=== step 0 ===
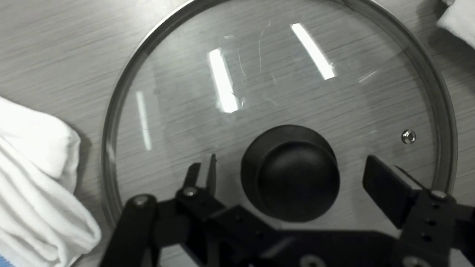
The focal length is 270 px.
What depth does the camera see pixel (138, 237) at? 8.8 cm
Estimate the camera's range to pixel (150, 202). 10.6 cm
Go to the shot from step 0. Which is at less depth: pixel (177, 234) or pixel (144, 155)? pixel (177, 234)
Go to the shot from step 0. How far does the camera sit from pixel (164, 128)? 19.6 cm
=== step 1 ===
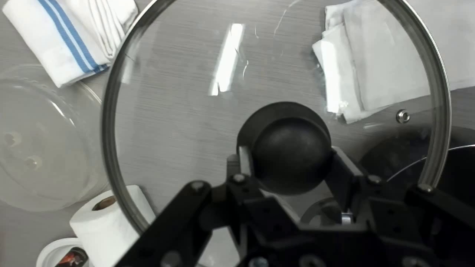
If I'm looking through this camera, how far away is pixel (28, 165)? 47.8 cm
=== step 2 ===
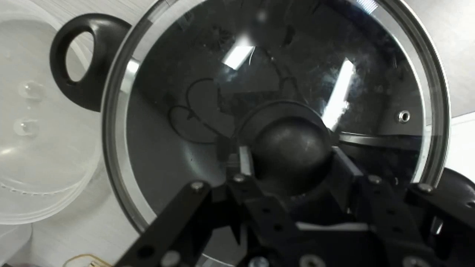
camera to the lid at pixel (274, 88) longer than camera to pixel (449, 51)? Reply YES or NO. NO
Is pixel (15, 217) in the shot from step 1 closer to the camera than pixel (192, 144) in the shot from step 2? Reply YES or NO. NO
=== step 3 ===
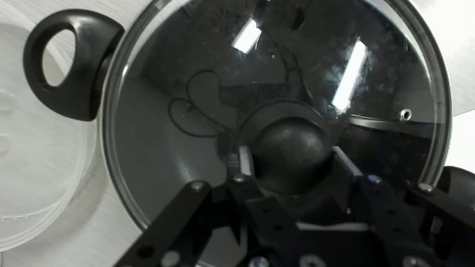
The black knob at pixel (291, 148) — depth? 15.3 cm
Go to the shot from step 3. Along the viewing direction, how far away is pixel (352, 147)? 20.7 cm
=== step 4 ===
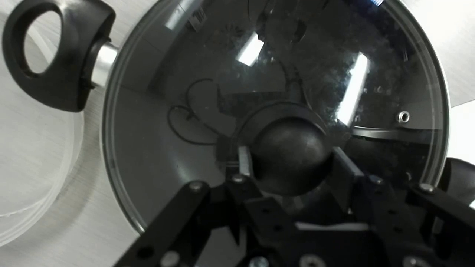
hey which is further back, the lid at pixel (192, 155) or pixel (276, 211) the lid at pixel (192, 155)
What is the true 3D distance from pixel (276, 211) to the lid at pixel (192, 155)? 12.3 cm
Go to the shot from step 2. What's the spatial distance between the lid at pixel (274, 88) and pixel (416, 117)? 10.9 cm
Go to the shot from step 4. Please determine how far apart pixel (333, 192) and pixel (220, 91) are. 10.4 cm
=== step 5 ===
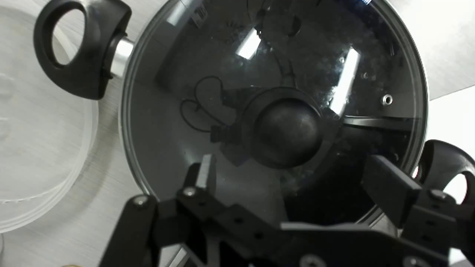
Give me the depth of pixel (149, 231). 9.2 cm
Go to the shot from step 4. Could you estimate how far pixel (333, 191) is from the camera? 15.9 cm
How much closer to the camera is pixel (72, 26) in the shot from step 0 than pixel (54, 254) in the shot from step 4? 13.6 cm
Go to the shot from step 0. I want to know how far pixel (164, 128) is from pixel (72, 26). 9.2 cm
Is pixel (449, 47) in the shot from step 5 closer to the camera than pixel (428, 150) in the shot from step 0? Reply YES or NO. NO
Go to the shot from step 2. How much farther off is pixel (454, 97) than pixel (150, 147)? 9.9 cm
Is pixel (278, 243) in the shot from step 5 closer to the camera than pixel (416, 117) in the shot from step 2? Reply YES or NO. YES
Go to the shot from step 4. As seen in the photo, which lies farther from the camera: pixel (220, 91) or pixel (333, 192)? pixel (220, 91)
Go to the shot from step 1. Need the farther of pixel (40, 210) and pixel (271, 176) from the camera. pixel (40, 210)
